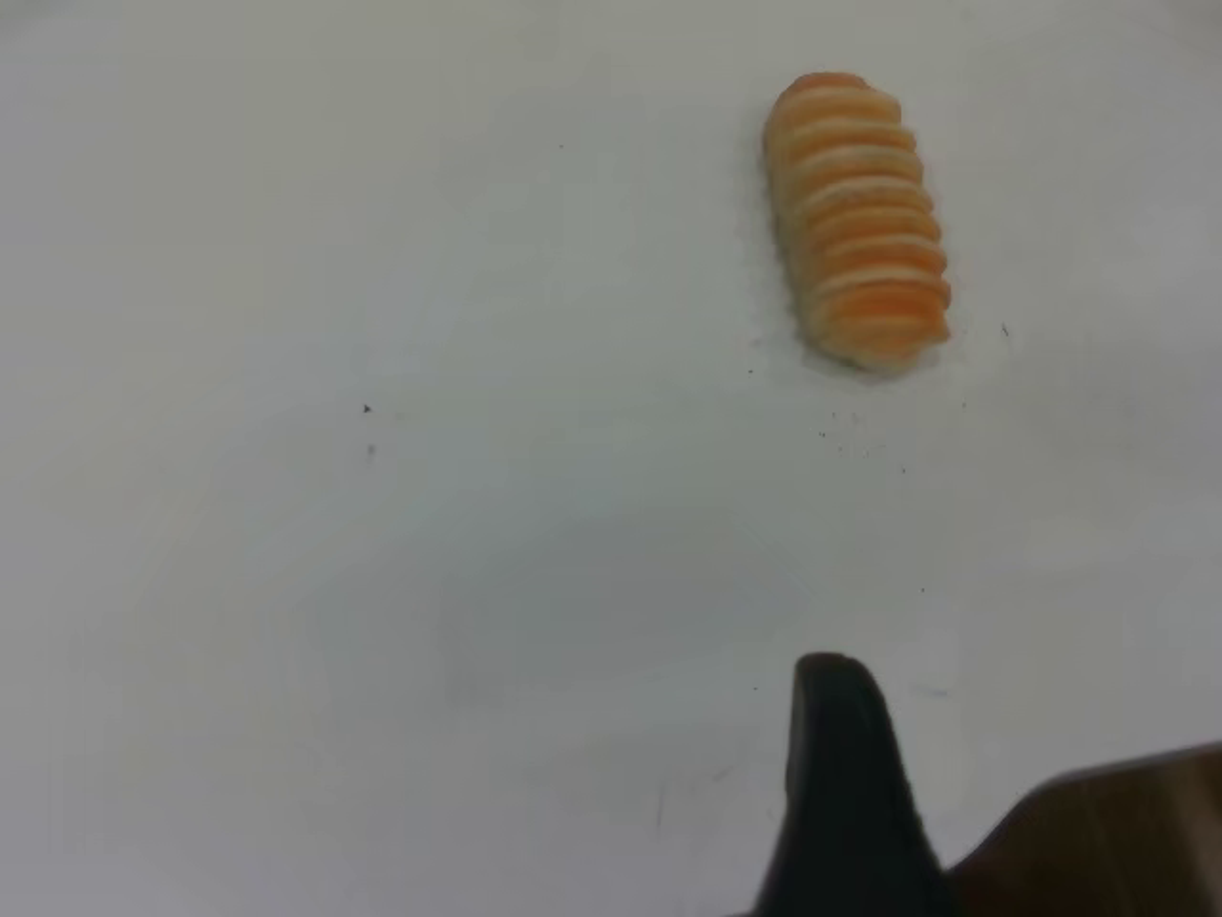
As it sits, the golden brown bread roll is 40 mm tall.
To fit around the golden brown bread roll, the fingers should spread 65 mm.
